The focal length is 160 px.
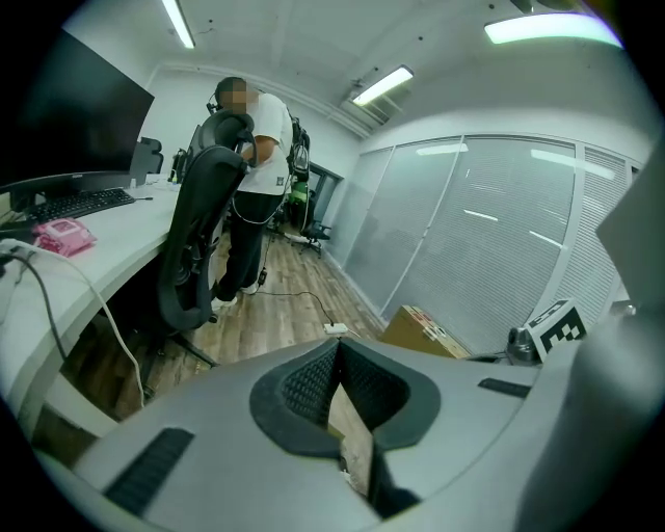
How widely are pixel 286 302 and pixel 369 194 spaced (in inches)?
84.24

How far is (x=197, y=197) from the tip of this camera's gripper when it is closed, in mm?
457

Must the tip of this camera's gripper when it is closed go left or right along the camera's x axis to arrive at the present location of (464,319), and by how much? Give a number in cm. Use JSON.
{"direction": "right", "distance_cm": 105.2}

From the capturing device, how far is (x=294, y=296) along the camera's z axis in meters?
1.600

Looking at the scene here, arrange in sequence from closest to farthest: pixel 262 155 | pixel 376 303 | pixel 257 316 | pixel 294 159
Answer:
pixel 262 155 < pixel 294 159 < pixel 257 316 < pixel 376 303

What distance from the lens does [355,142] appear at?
299.7cm

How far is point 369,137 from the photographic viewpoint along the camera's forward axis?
2.795 metres

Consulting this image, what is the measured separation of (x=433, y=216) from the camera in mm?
1456

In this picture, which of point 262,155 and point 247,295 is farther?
point 247,295

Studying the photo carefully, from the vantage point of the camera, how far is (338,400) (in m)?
0.774

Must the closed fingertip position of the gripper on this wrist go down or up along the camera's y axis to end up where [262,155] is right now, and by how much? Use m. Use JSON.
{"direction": "up", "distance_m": 0.610}

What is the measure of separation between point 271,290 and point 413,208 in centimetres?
184.2

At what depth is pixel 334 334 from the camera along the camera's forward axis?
1321 millimetres

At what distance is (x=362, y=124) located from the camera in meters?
2.636

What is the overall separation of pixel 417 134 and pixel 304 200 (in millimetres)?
2068

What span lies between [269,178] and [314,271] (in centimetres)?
167.3

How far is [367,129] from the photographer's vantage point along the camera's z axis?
271.3cm

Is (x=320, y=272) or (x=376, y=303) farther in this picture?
(x=320, y=272)

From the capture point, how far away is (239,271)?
101.4 centimetres

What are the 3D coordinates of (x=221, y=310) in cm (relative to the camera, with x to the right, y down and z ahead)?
(-87.0, 35.8, 101.9)

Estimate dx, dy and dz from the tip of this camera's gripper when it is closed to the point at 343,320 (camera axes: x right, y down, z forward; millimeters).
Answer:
(71, 538, 1452)

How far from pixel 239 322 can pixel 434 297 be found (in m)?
1.667

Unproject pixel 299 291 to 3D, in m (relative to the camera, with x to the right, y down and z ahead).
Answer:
(-0.405, 0.315, 1.720)

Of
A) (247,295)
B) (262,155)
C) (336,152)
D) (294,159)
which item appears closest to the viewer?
(262,155)

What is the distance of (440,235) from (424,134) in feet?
5.009

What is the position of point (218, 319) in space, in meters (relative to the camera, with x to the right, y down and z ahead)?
(-0.836, 0.401, 0.933)
